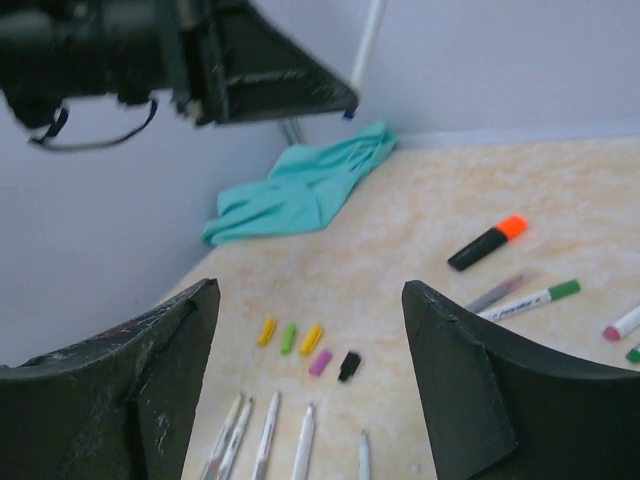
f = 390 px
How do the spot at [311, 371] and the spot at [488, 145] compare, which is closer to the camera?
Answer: spot at [311, 371]
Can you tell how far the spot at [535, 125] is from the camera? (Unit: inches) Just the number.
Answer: 25.4
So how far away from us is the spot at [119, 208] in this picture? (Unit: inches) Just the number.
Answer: 26.8
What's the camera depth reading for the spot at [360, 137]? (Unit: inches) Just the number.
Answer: 31.0
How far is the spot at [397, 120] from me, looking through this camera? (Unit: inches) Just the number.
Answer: 31.2
